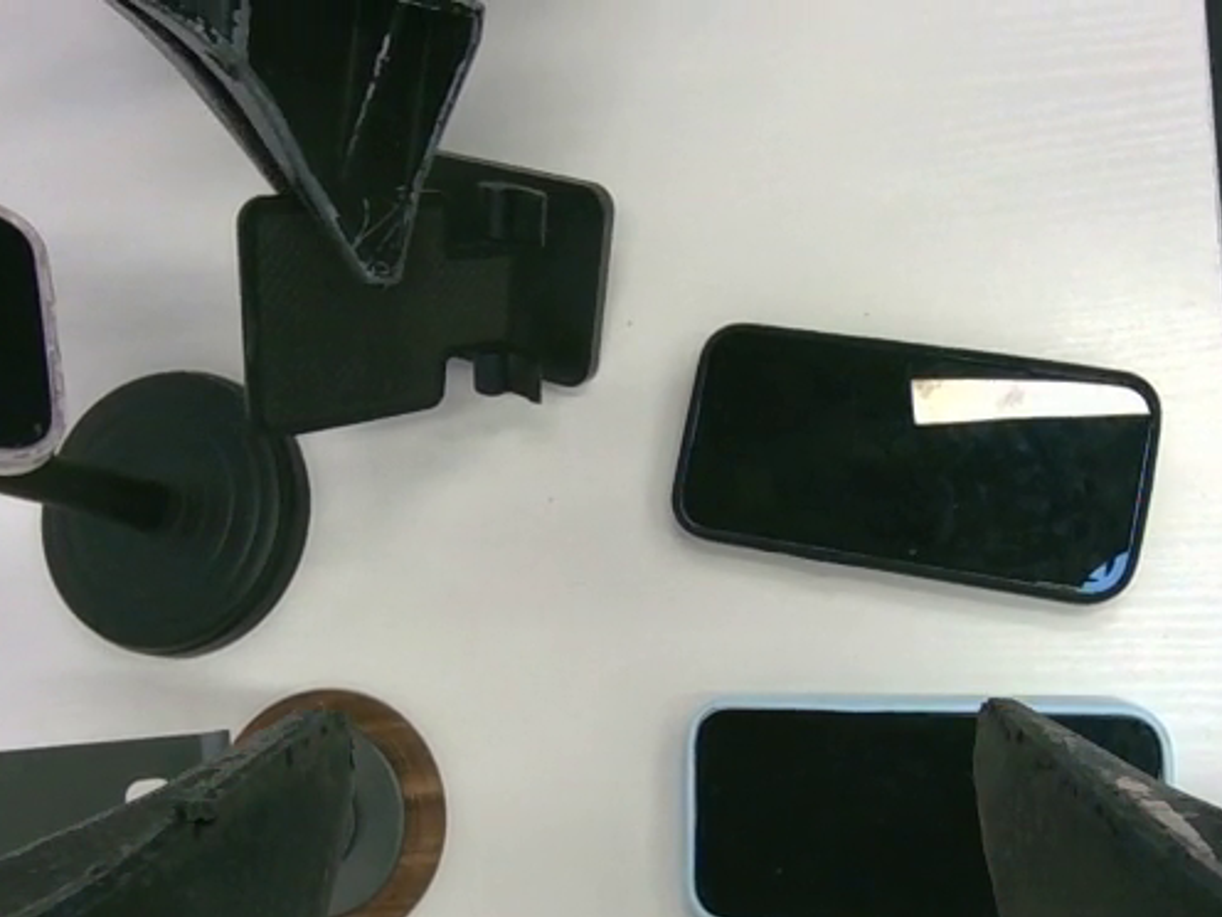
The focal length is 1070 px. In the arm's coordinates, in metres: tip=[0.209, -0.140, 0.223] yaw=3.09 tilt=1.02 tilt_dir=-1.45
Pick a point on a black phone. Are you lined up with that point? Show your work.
Black phone: pixel (836, 851)
Where the gripper would land if it went straight down: (834, 718)
Error right in the picture: about -0.001 m
Error up in the picture: about -0.042 m
Picture right, in the arm's axes = (cos(yaw), sin(yaw)) = (cos(3.09), sin(3.09)) = (-0.999, 0.052)
Picture up, in the arm's axes = (-sin(yaw), cos(yaw)) = (-0.052, -0.999)
Move = error right * picture right + error up * picture up = -0.001 * (-0.999, 0.052) + (-0.042) * (-0.052, -0.999) = (0.003, 0.042) m
Goal = tip + move = (0.209, -0.140) + (0.003, 0.042) = (0.212, -0.098) m
Length of the move = sqrt(0.003^2 + 0.042^2) = 0.042 m
Lined up (within 0.02 m)? 0.042 >= 0.02, so no
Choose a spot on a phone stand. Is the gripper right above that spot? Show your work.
Phone stand: pixel (168, 491)
Where the gripper would land if it went straight down: (834, 718)
Error right in the picture: about -0.250 m
Error up in the picture: about 0.086 m
Picture right, in the arm's axes = (cos(yaw), sin(yaw)) = (cos(3.09), sin(3.09)) = (-0.999, 0.052)
Picture up, in the arm's axes = (-sin(yaw), cos(yaw)) = (-0.052, -0.999)
Move = error right * picture right + error up * picture up = -0.250 * (-0.999, 0.052) + 0.086 * (-0.052, -0.999) = (0.245, -0.099) m
Goal = tip + move = (0.209, -0.140) + (0.245, -0.099) = (0.454, -0.239) m
Length of the move = sqrt(0.245^2 + (-0.099)^2) = 0.264 m
Lined up (within 0.02 m)? 0.264 >= 0.02, so no
